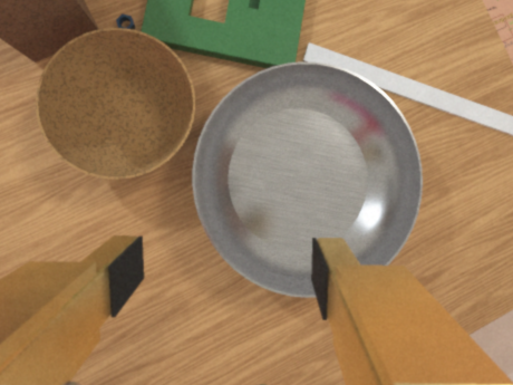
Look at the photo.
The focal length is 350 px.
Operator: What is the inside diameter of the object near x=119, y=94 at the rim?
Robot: ~0.103 m
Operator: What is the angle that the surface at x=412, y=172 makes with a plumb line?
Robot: ~9°
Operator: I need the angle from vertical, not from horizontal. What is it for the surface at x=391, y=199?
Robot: ~39°
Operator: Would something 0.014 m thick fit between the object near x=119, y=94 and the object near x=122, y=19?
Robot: yes
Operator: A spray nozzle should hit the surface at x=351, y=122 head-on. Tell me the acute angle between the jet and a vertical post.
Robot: ~36°
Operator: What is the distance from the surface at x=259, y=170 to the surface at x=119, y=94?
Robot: ~0.130 m
